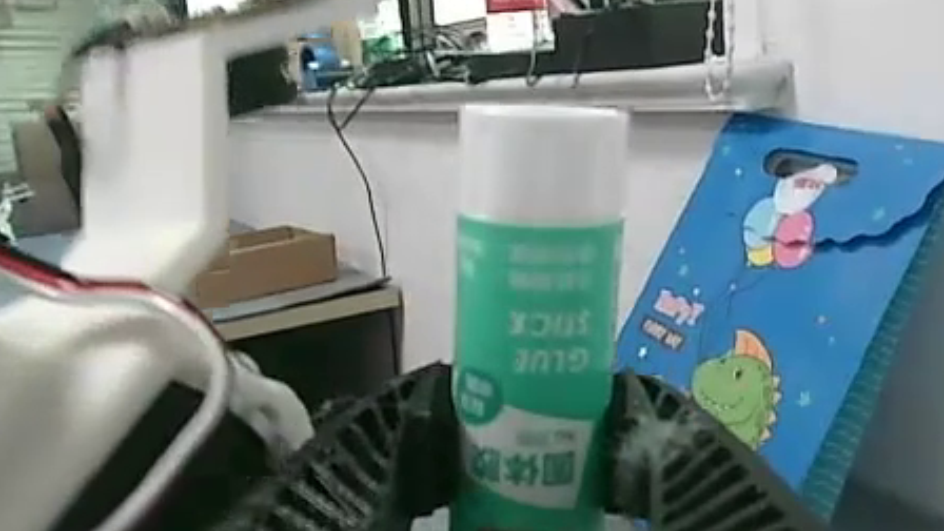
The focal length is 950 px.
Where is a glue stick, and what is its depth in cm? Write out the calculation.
Pixel: (540, 333)
Endpoints: (456, 407), (605, 412)
Apparent span = √((605 − 456)² + (412 − 407)²) = 149 px
Physical span ≈ 1.9 cm
Distance from the camera = focal length × physical span ÷ apparent span = 950 × 1.9 ÷ 149 = 12.1 cm
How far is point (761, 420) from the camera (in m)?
0.52
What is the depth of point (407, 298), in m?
1.18
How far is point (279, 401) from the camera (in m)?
0.14
